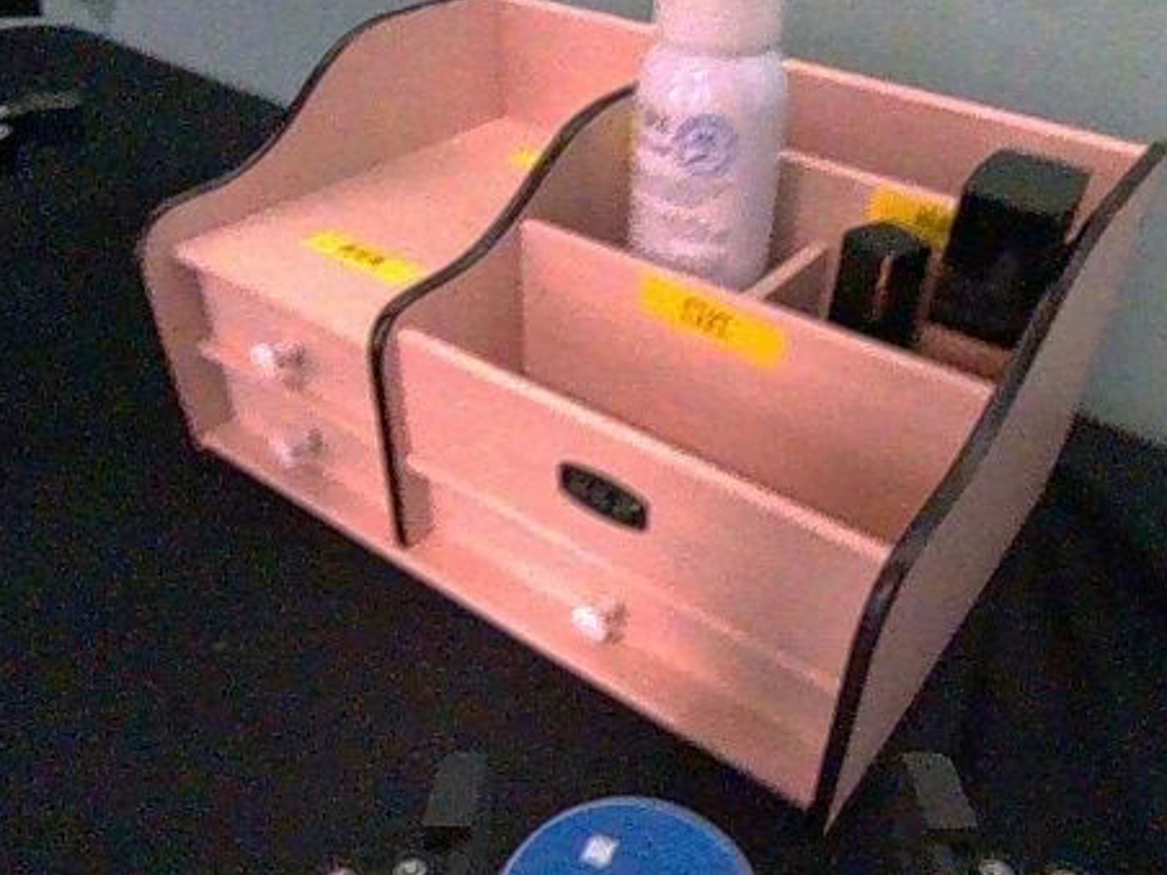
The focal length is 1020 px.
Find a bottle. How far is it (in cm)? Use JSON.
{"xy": [713, 76], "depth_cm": 27.7}
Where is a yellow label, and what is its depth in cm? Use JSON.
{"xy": [672, 303], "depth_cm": 30.6}
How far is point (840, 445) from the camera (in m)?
0.29
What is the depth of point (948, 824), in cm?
14.6
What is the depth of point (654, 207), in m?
0.30
